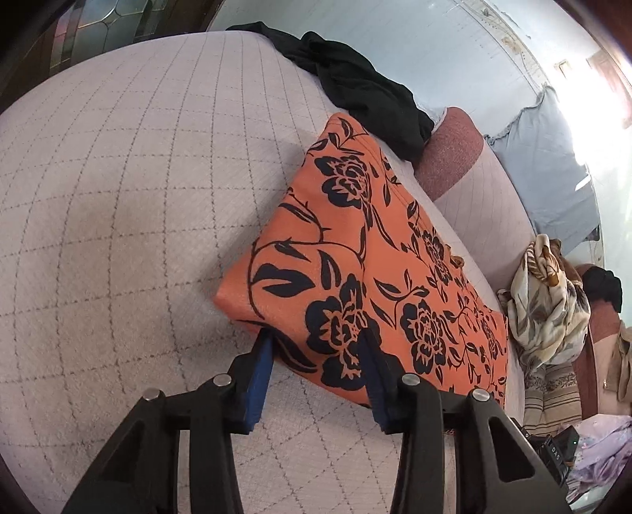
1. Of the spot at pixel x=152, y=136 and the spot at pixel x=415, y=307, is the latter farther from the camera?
yep
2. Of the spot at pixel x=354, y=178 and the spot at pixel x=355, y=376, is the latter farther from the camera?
nope
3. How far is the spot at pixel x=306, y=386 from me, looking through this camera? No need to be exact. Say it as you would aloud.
fourteen centimetres
